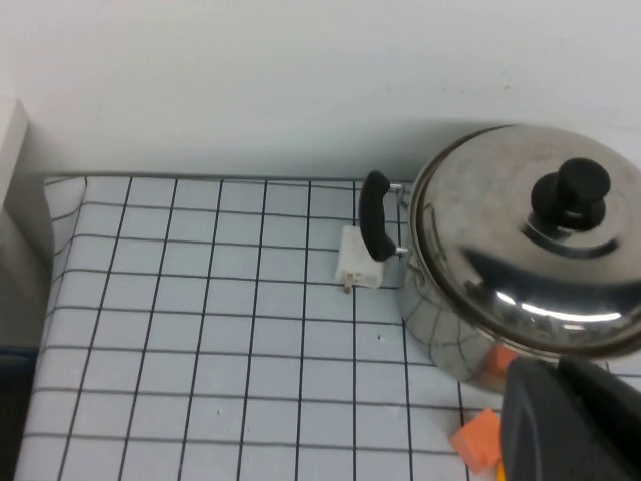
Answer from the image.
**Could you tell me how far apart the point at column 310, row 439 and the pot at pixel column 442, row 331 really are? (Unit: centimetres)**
14.6 cm.

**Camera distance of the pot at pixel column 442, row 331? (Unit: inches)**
20.0 in.

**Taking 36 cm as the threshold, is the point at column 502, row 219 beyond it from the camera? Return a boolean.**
True

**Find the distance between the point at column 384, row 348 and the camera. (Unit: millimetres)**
572 mm.

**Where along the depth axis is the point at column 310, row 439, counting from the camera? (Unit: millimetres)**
522 mm.

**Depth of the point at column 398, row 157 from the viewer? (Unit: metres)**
0.671 m.

